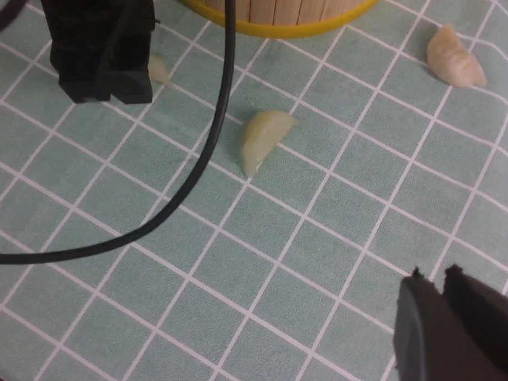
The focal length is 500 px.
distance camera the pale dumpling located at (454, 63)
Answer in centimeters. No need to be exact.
about 38 cm
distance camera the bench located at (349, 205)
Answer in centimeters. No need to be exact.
about 36 cm
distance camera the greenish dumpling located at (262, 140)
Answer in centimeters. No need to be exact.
about 36 cm
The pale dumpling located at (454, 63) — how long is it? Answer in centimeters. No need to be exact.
about 5 cm
